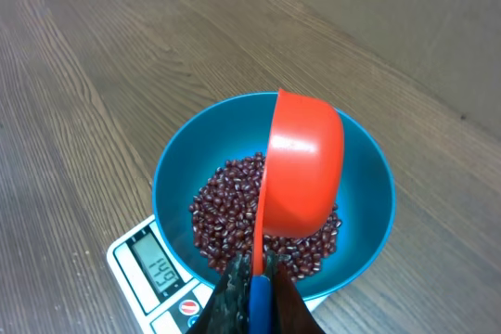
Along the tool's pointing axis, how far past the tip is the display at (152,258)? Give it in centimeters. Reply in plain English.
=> Only counting the approach direction, the display at (152,258) is forward of the fingertip plane by 13.4 centimeters.
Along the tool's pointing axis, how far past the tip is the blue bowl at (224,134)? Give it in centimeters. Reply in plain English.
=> Only counting the approach direction, the blue bowl at (224,134) is forward of the fingertip plane by 18.5 centimeters.
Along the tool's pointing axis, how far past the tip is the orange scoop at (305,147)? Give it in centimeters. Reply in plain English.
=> Only counting the approach direction, the orange scoop at (305,147) is forward of the fingertip plane by 3.5 centimeters.
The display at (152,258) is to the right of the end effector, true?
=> No.
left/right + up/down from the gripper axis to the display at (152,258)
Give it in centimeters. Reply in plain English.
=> In the gripper's own frame, pointing the fingers straight at the display at (152,258) calls for a shift of 9.9 centimeters to the left and 11.3 centimeters down.
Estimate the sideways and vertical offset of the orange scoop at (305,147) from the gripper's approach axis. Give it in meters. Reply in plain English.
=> To center the orange scoop at (305,147) on the tool axis, the gripper moves 0.016 meters to the right and 0.030 meters up.
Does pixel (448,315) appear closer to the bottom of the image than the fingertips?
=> Yes.
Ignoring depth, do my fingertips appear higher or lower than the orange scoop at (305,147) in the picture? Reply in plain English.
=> The fingertips are lower in the picture.
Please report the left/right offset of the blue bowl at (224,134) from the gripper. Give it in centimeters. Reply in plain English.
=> Laterally, the blue bowl at (224,134) lies away from the gripper tips by 3.7 centimeters to the left.
